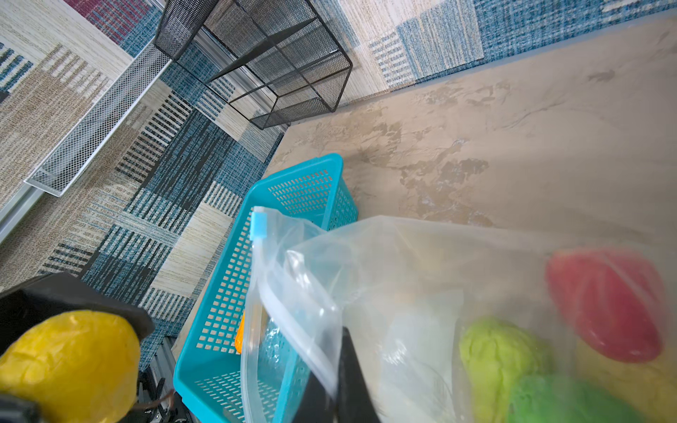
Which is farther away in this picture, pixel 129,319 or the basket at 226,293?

basket at 226,293

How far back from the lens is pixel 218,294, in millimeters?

429

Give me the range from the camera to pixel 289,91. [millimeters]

686

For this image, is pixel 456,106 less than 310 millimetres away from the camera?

No

